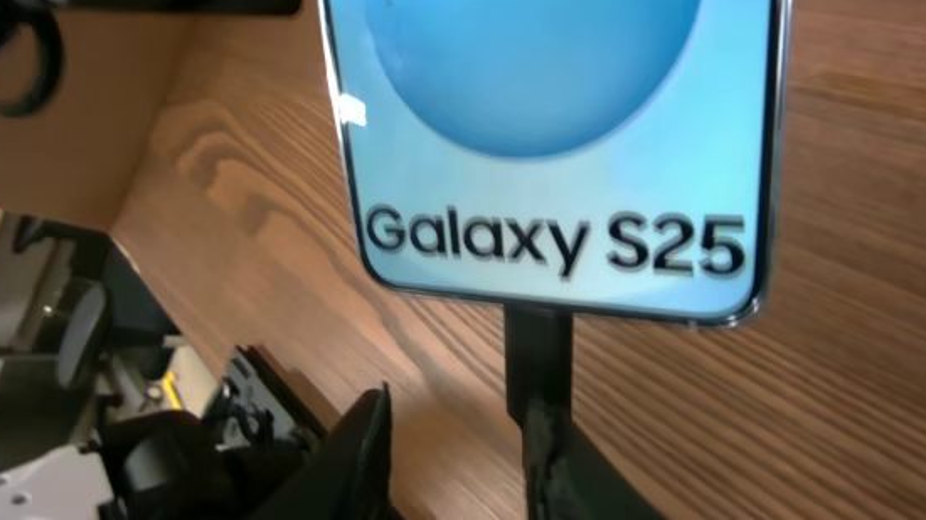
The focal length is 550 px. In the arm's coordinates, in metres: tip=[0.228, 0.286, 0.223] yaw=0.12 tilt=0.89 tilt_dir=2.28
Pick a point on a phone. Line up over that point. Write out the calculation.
Phone: at (554, 42)
Where the gripper would land: (716, 384)
Error right in the picture ≈ 0.030 m (measured in the arm's xy plane; from this camera angle, the point appears left of the landing spot)
Error up in the picture ≈ 0.053 m
Picture right, in the arm's axes = (cos(yaw), sin(yaw)) = (cos(0.12), sin(0.12)) = (0.993, 0.120)
Picture up, in the arm's axes = (-sin(yaw), cos(yaw)) = (-0.120, 0.993)
Move = error right × picture right + error up × picture up = 0.030 × (0.993, 0.120) + 0.053 × (-0.120, 0.993) = (0.023, 0.056) m
New position = tip + move = (0.228, 0.286) + (0.023, 0.056) = (0.251, 0.342) m
Distance to move = √(0.023² + 0.056²) = 0.061 m
Already lined up (within 0.02 m)? 0.061 ≥ 0.02, so no
